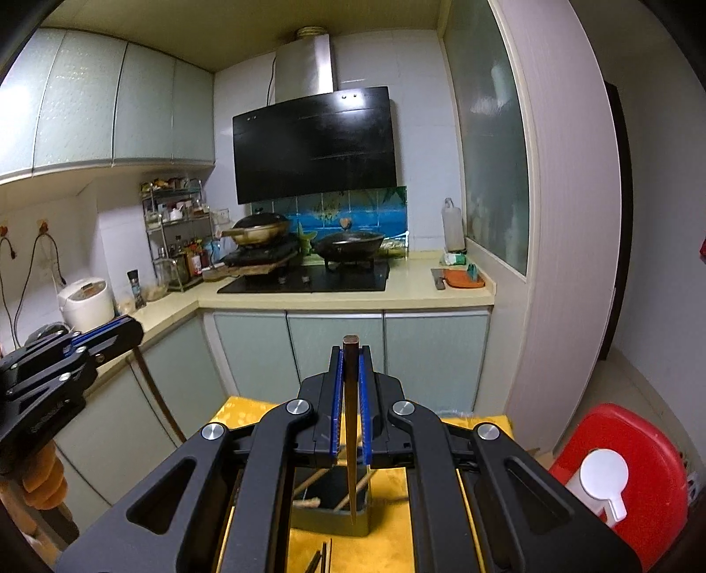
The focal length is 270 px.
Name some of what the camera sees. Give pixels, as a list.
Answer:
- table (382,552)
- chopstick (351,440)

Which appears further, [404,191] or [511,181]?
[404,191]

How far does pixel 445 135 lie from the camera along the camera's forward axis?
3.843 feet

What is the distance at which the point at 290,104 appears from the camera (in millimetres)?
1121

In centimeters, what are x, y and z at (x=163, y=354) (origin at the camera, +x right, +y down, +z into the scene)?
(-72.5, 25.2, 85.6)

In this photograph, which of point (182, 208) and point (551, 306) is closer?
point (551, 306)

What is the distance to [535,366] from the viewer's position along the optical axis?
611 mm

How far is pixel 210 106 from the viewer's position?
1.260 metres

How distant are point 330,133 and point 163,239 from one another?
969 millimetres

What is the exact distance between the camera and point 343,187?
1.237 meters

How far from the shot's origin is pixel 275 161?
4.056 feet

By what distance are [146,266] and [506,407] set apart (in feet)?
5.520

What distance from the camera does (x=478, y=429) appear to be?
2.53 inches

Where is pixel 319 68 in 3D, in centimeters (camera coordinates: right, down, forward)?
(-16.1, -115.6, 107.1)

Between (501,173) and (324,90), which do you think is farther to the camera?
(324,90)

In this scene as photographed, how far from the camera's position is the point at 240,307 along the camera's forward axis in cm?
103.2

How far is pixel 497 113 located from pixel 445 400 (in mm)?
1087

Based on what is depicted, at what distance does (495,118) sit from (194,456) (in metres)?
0.973
